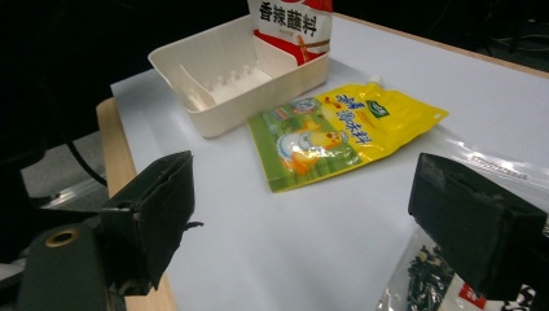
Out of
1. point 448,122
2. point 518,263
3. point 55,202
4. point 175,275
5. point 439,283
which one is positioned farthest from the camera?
point 55,202

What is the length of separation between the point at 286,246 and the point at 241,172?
0.108 meters

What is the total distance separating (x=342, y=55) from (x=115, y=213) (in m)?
0.492

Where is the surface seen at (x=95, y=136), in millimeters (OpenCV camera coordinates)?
(-986, -108, 1546)

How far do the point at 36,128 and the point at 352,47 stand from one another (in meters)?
0.527

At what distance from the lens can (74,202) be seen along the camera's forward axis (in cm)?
121.8

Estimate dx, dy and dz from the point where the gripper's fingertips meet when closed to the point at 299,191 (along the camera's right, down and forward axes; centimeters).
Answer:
(1.8, 2.8, 17.7)

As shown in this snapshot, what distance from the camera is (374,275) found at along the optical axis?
0.218 m

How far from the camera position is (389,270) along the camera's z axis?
0.220 metres

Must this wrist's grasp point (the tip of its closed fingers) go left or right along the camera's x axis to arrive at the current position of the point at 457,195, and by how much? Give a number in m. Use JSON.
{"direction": "right", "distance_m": 0.040}

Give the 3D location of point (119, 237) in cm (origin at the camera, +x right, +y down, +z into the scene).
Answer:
(-3.4, 1.8, 6.1)

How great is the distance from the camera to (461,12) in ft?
4.297

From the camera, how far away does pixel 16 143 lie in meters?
0.391

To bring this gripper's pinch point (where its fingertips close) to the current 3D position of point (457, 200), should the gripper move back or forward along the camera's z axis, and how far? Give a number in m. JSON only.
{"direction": "back", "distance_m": 0.038}

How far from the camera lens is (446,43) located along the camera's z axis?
1426 mm

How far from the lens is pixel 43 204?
124.1 cm

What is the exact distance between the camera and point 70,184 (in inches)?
51.28

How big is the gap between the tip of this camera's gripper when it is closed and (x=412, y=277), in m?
0.133

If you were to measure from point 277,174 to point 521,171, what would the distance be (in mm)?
230

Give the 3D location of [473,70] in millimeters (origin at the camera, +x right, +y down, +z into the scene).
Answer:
(280, -120, 390)

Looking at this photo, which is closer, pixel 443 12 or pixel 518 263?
pixel 518 263

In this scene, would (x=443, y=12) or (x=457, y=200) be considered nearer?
(x=457, y=200)

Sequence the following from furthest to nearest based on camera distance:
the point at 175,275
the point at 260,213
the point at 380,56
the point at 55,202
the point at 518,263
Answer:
the point at 55,202 → the point at 380,56 → the point at 260,213 → the point at 175,275 → the point at 518,263

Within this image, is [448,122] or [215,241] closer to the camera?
[215,241]

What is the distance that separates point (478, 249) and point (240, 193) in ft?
0.816

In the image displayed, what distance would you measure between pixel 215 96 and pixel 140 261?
414 mm

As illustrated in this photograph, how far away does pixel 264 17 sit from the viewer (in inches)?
16.37
